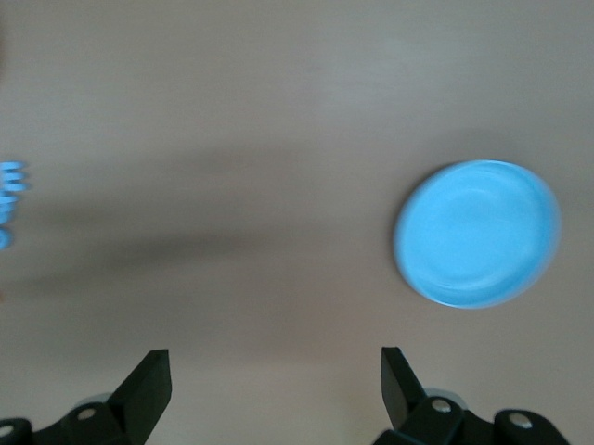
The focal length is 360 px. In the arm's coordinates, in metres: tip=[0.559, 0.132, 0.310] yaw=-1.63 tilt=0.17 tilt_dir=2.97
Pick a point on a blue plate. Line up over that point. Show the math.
Blue plate: pixel (477, 232)
Spot straight below the gripper: (292, 203)
Error right in the picture ~ 0.241 m
Error up in the picture ~ -0.039 m
Picture right, in the arm's axes = (cos(yaw), sin(yaw)) = (cos(-1.63), sin(-1.63)) = (-0.059, -0.998)
Picture up, in the arm's axes = (-sin(yaw), cos(yaw)) = (0.998, -0.059)
Move = error right * picture right + error up * picture up = 0.241 * (-0.059, -0.998) + (-0.039) * (0.998, -0.059) = (-0.053, -0.238) m
Target = tip + move = (0.559, 0.132) + (-0.053, -0.238) = (0.506, -0.106) m
Length of the move = sqrt((-0.053)**2 + (-0.238)**2) = 0.244 m
Lined up already (within 0.02 m)? 0.244 >= 0.02, so no
